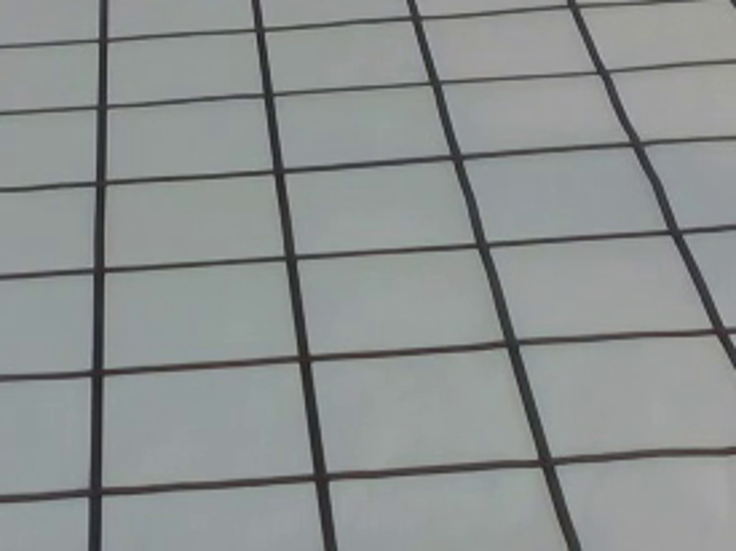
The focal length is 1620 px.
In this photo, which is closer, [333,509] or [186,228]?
[333,509]

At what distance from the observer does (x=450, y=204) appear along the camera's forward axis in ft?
1.475

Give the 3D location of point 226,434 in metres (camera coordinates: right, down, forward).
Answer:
(-0.033, 0.037, 0.376)

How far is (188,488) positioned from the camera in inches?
14.25

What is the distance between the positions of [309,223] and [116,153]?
0.067 m

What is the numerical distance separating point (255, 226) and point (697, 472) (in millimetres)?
139

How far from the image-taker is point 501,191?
1.494 feet

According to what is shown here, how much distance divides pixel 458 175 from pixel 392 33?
0.083m

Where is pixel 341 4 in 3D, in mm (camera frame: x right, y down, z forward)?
(-9, -89, 540)

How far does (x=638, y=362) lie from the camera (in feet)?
1.303

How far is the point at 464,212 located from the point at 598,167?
0.144 feet

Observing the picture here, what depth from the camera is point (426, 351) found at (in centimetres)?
40.0

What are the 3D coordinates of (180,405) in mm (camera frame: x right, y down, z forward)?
(-44, 31, 384)

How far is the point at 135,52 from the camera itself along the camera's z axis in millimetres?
516

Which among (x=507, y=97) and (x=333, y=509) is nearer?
(x=333, y=509)

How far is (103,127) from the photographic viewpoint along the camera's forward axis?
482mm

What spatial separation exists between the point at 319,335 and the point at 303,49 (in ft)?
0.465

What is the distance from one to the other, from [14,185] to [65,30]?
0.088 metres

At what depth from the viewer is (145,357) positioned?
0.398 meters

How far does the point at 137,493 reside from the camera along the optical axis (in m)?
0.360

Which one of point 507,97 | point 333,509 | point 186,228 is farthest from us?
point 507,97

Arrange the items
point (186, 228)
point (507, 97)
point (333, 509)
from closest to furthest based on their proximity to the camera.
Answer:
point (333, 509)
point (186, 228)
point (507, 97)

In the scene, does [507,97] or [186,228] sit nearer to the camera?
[186,228]
